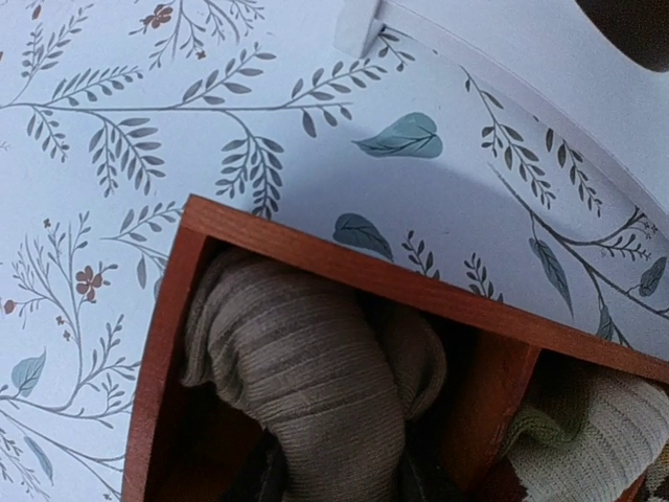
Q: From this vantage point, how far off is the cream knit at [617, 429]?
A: Estimated at 7.4 cm.
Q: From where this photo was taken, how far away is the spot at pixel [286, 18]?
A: 12.1 cm or so.
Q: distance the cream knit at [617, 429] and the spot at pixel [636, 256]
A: It comes to 10.0 cm.
